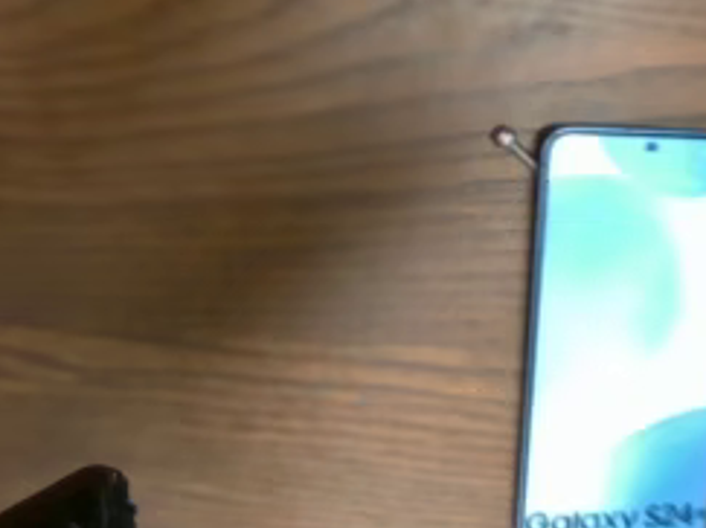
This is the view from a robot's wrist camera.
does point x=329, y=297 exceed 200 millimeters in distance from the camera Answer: Yes
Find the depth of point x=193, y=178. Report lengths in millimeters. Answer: 321 millimeters
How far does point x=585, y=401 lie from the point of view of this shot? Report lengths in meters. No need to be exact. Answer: 0.33 meters
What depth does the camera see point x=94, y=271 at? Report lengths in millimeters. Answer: 329 millimeters
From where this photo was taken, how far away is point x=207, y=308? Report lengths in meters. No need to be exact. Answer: 0.33 meters
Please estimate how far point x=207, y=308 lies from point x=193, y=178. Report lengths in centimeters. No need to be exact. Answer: 4 centimeters
